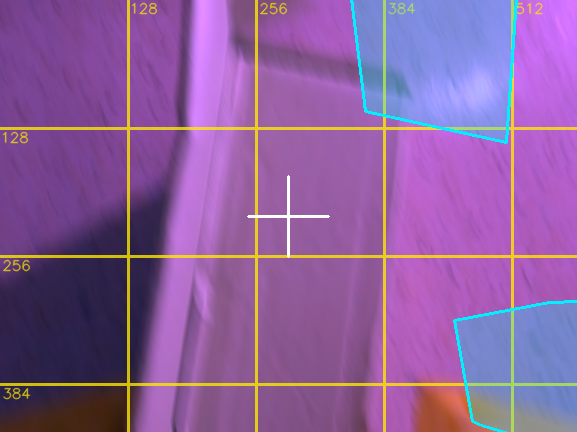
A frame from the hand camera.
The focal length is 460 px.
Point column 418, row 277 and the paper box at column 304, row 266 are 0.123 meters apart.
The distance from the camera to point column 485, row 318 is 0.200 meters.
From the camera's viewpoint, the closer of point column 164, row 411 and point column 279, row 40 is point column 164, row 411.
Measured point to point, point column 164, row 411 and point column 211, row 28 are 0.061 meters apart.
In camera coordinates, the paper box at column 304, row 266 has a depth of 0.088 meters.
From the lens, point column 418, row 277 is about 0.198 meters away.
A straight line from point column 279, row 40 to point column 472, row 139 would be 0.096 meters long.
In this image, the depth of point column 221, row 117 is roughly 0.088 meters.
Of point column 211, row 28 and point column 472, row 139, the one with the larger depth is point column 472, row 139.
